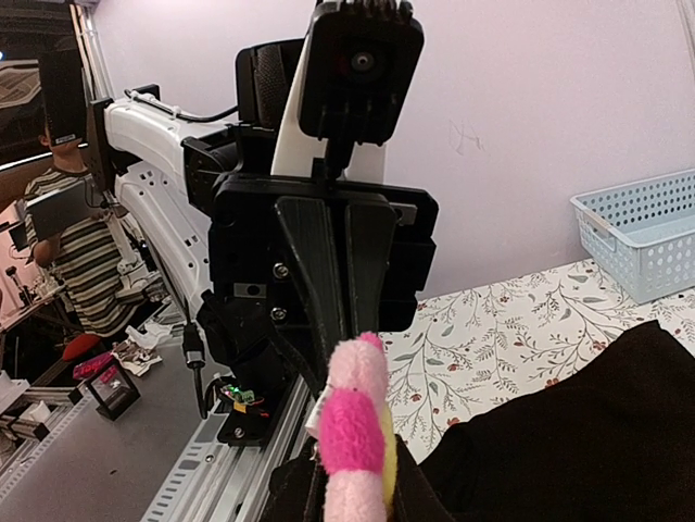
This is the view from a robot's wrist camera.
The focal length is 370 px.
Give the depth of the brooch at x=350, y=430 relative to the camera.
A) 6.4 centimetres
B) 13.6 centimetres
A)
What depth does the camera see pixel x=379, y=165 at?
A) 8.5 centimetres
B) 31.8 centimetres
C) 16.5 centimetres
C)
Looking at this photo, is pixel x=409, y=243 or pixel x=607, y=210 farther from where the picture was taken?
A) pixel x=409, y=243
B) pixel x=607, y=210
B)
